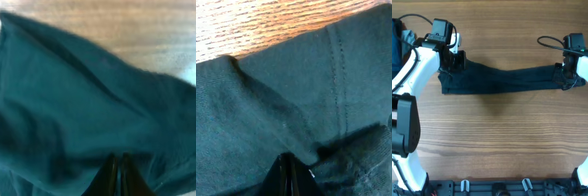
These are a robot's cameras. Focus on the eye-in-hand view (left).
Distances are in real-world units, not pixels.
How much is the distance from the spot at x=8, y=41 to the spot at x=70, y=87? A rough figure will do. Approximately 0.05 m.
How far off is the spot at x=181, y=122 from the cloth at x=82, y=103? A rough figure will do. Approximately 0.10 m.
how far is the spot at x=155, y=43 from the spot at x=3, y=34 in real life
A rough figure will do. Approximately 0.12 m.
distance camera the cloth at x=82, y=103
A rough figure will do. Approximately 0.15 m.
From this vantage point, how far off is the spot at x=3, y=34? A rough figure will do. Approximately 0.14 m.
